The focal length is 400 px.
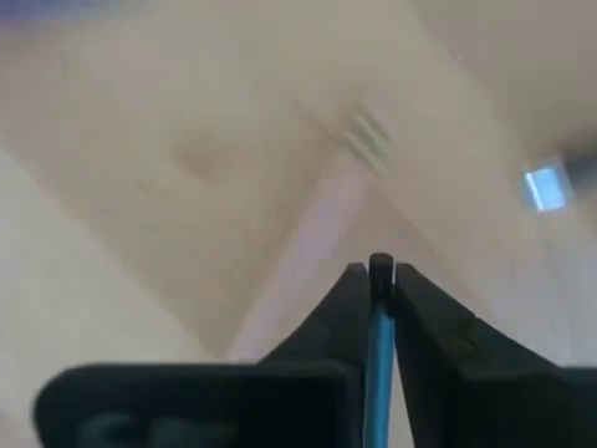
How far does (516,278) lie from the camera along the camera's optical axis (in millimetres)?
138

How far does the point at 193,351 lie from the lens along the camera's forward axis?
6.53 inches

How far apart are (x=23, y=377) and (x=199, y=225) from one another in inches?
4.18

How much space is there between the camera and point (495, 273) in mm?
140

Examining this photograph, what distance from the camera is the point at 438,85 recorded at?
0.13m

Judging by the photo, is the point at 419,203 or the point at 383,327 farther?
the point at 419,203

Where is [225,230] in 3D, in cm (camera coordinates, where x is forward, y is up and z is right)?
(15.4, -0.3, -2.7)

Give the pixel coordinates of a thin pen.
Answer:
[374,330]

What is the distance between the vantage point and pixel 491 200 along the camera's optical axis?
13.5 cm

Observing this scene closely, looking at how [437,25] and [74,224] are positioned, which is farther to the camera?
[74,224]

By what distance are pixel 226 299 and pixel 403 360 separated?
0.09m

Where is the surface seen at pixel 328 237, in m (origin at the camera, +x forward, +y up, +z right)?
(0.148, -0.005, 0.012)

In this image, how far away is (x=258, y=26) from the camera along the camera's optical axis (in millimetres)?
139

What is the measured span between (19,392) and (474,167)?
209mm

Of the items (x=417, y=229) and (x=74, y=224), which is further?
(x=74, y=224)

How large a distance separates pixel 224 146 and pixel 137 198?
0.04m

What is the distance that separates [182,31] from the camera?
0.472 feet

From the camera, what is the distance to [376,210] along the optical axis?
0.14 m
